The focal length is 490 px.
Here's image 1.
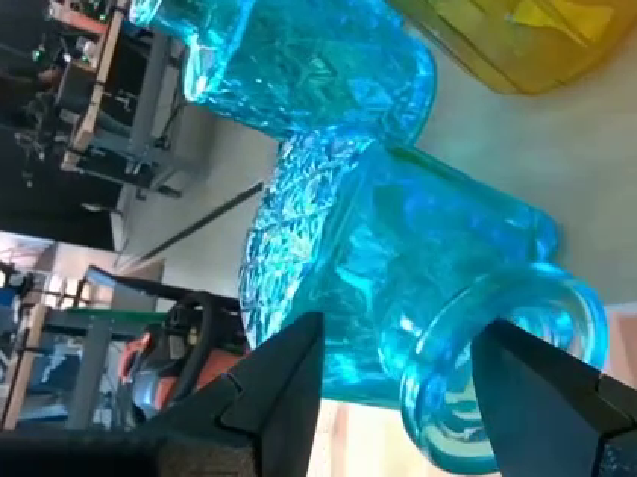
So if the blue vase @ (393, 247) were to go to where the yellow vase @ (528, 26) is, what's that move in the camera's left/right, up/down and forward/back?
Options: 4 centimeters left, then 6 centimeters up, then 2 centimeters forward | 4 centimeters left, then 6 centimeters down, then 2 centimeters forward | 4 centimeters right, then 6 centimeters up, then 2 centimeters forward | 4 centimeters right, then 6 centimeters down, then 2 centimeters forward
4 centimeters right, then 6 centimeters up, then 2 centimeters forward

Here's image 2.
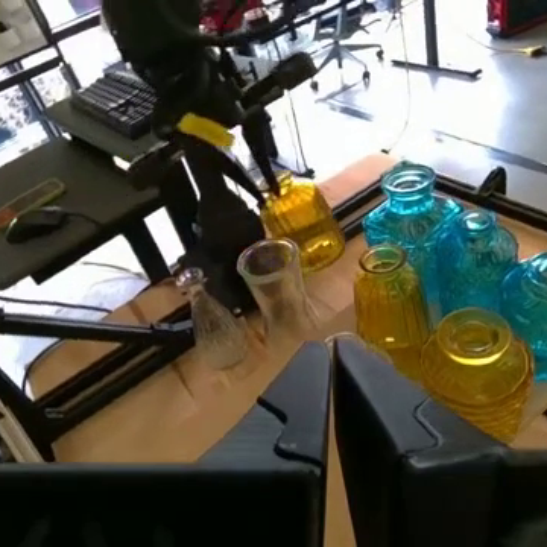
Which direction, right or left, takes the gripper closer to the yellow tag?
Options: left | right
left

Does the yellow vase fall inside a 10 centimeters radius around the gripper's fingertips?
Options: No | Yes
No

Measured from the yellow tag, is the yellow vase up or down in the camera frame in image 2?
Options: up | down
down

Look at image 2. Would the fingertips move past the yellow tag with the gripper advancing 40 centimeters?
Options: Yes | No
Yes

